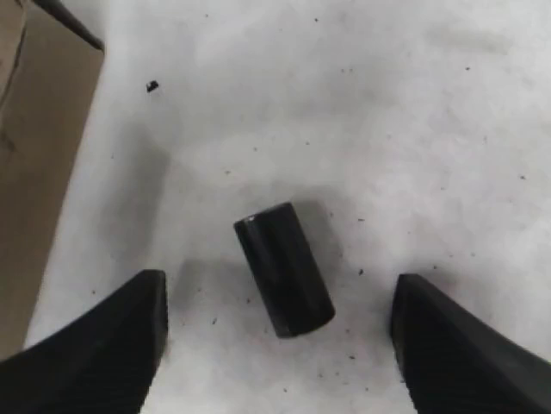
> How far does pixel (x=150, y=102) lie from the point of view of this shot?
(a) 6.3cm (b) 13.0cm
(b) 13.0cm
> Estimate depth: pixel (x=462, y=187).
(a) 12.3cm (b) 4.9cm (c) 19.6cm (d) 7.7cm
(a) 12.3cm
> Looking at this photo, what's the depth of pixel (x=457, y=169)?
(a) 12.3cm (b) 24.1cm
(a) 12.3cm
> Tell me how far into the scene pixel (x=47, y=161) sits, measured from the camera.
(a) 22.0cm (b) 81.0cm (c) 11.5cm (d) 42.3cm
(c) 11.5cm
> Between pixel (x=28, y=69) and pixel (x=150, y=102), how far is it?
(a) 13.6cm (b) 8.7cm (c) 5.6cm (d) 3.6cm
(d) 3.6cm
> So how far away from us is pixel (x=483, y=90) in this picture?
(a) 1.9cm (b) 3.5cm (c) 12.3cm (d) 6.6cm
(c) 12.3cm
